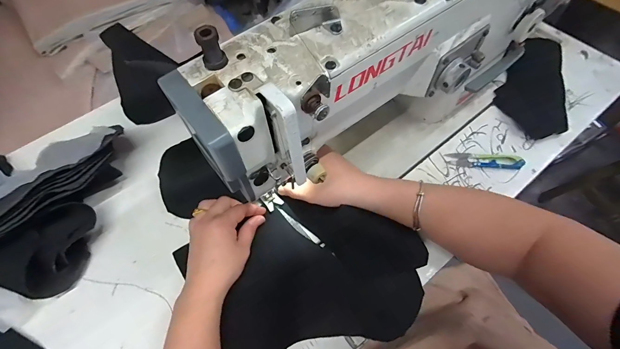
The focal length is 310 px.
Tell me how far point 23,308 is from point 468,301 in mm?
591

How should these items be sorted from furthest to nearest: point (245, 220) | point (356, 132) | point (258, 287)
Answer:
1. point (356, 132)
2. point (245, 220)
3. point (258, 287)

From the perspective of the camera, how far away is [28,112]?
114.7cm

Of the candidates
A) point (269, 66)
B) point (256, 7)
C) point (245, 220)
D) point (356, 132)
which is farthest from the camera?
point (256, 7)

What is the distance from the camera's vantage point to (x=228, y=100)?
217 mm

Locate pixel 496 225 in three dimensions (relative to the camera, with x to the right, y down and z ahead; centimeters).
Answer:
(20.0, 5.5, 33.2)

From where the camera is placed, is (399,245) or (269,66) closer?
(269,66)

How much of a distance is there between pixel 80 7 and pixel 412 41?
1569 mm

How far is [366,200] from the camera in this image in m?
0.358

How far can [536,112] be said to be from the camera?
52.5cm

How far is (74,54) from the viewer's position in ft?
3.968

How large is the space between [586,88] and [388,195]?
1.332 feet

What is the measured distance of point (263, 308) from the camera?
337 mm

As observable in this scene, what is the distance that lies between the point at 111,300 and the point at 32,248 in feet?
0.345

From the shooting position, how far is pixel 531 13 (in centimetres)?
36.5

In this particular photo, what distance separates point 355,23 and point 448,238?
26.1 cm

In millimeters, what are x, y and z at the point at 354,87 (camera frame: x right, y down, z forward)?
(38, -75, 266)

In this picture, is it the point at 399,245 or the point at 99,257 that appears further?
the point at 99,257

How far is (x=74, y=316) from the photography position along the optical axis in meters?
0.365

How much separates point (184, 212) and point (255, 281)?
0.150 metres

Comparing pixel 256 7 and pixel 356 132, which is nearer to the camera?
pixel 356 132

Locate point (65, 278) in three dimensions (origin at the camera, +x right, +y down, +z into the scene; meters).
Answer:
(-0.291, 0.124, 0.368)

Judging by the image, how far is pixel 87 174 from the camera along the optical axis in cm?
37.2
